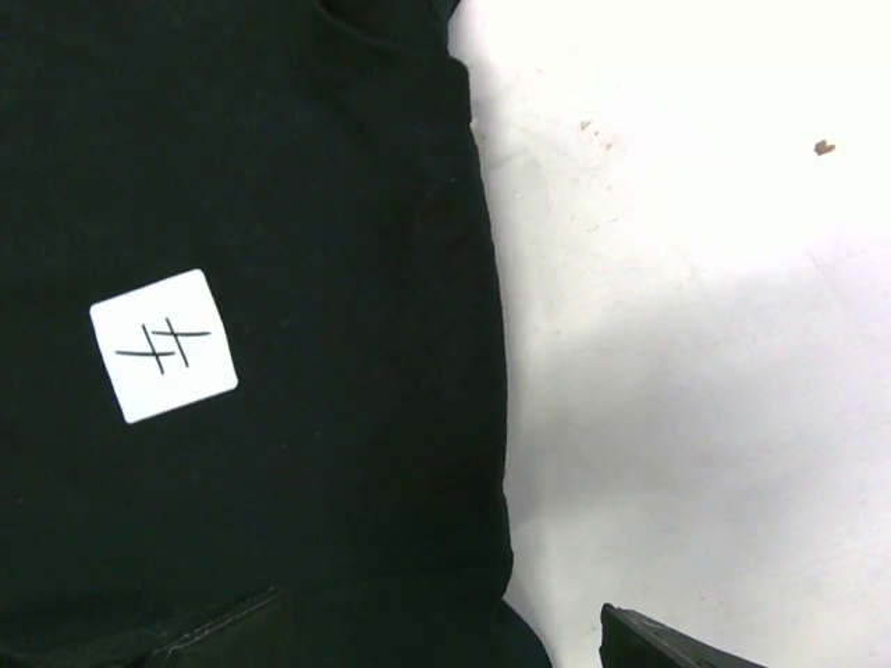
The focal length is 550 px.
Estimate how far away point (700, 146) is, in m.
0.179
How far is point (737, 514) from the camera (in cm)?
21.5
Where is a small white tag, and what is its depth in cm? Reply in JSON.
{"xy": [162, 340], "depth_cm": 20.3}
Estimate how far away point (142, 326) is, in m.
0.203
